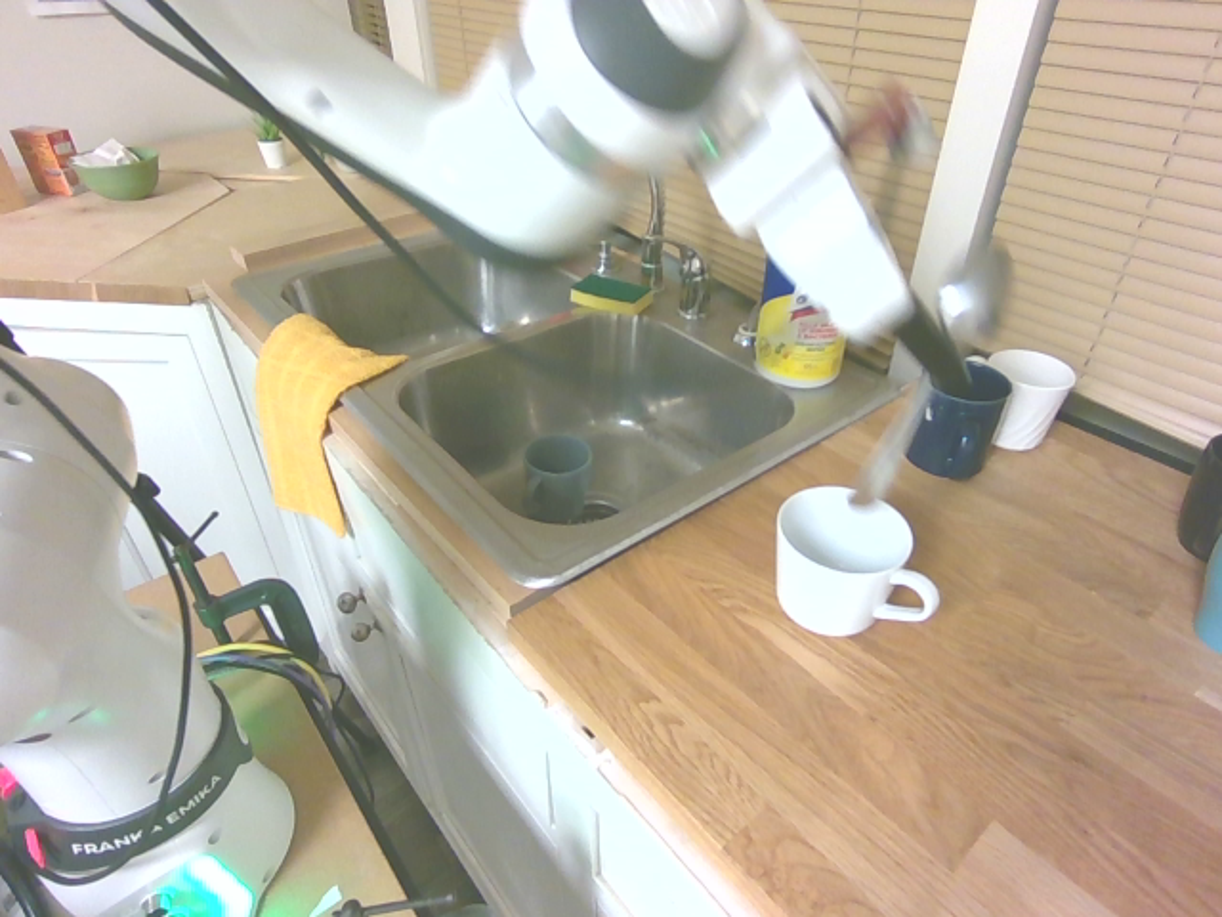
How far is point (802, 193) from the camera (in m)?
0.360
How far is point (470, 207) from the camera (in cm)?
38.7
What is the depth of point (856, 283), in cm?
36.8
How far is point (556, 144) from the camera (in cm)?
34.2
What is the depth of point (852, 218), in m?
0.355
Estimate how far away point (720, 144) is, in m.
0.394
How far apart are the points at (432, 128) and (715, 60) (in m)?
0.146
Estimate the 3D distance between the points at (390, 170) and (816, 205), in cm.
21.2
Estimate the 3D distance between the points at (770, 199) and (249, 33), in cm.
24.4
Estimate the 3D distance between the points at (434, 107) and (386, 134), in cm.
3.5
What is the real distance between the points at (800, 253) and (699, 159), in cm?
8.5
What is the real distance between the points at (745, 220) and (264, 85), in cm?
23.2
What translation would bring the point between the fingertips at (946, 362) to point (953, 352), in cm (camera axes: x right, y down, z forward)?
-0.1, -0.4, -1.2
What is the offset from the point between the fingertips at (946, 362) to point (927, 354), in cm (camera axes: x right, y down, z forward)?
-1.7, -0.3, -1.0
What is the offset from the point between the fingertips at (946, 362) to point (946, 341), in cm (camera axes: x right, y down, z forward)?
-0.8, -1.1, -1.7
